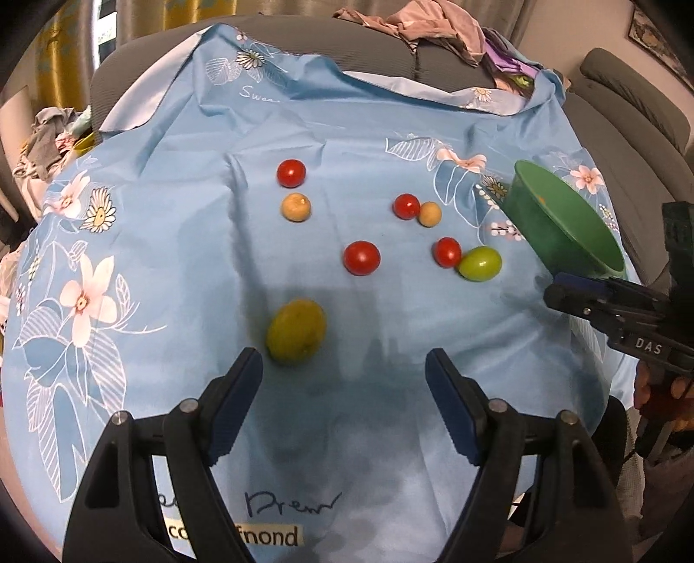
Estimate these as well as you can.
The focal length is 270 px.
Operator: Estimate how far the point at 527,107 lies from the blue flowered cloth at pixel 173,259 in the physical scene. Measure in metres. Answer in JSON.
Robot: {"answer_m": 0.846}
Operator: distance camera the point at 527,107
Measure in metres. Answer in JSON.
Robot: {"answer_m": 0.484}
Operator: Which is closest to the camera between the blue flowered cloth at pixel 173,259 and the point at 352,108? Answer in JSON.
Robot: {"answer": "blue flowered cloth at pixel 173,259"}
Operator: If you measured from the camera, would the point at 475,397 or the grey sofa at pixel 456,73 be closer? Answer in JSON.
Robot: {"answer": "point at 475,397"}
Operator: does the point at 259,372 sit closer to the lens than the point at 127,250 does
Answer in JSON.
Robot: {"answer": true}
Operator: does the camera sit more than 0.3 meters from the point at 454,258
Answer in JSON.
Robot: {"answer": false}
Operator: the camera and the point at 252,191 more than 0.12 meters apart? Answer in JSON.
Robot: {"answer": true}
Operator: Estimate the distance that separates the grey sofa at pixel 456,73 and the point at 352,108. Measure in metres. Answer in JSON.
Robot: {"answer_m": 0.352}
